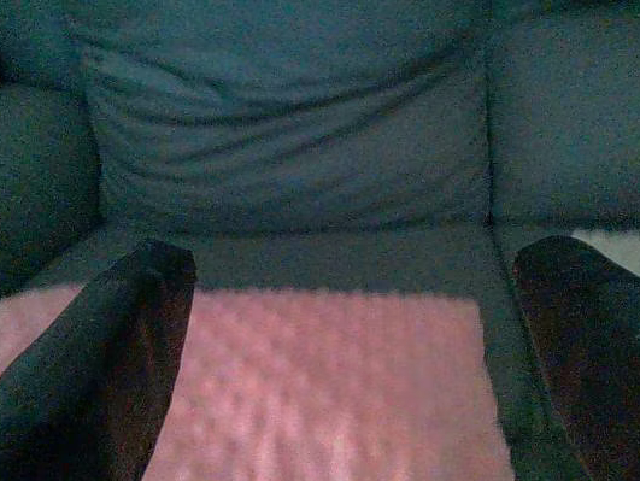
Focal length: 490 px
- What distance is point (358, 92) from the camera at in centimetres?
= 51.2
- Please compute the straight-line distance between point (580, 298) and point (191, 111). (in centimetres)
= 51.2
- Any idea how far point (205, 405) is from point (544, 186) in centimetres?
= 42.4
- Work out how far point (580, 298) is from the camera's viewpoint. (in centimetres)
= 7.7
